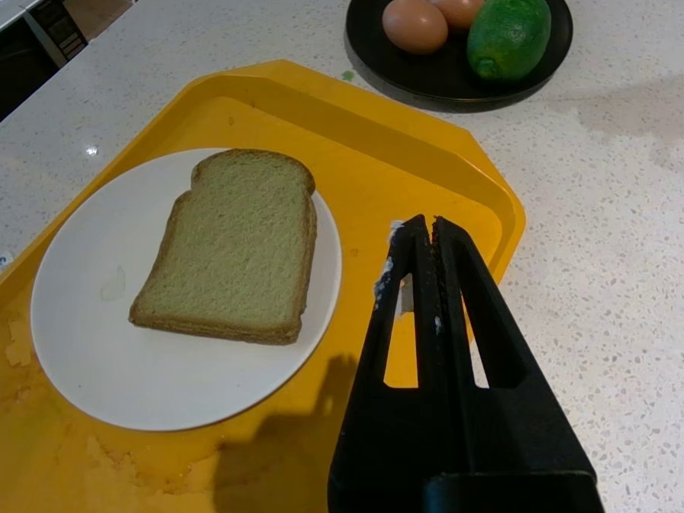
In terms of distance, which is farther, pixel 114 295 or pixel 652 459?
pixel 114 295

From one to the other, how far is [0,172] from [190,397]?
0.269 meters

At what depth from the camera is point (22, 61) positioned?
1.487 metres

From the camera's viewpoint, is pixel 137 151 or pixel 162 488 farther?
pixel 137 151

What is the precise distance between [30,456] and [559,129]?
0.443 metres

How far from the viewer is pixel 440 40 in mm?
420

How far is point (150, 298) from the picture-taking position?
329 millimetres

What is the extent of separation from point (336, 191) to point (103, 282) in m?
0.177

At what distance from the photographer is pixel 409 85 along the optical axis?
0.412 metres

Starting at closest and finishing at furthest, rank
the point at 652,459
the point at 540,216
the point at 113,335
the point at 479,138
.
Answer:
1. the point at 652,459
2. the point at 113,335
3. the point at 540,216
4. the point at 479,138

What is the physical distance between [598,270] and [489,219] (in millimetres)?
85

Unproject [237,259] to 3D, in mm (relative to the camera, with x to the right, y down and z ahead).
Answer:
(-69, 2, 336)

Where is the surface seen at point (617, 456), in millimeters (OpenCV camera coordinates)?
(167, 121, 282)

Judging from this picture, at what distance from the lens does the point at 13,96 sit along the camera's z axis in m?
1.512

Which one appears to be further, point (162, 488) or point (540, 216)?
point (540, 216)

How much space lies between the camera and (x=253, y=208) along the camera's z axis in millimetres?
349

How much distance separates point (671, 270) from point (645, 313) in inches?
1.64

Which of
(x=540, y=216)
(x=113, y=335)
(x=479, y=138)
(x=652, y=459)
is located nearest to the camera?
(x=652, y=459)

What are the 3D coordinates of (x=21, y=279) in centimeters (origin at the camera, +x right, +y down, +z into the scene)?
(-22.5, 1.6, 36.5)

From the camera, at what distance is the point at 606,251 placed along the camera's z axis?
34.4cm

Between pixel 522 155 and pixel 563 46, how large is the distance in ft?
0.392

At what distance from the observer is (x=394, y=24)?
1.374 ft

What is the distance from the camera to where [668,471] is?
0.902 ft
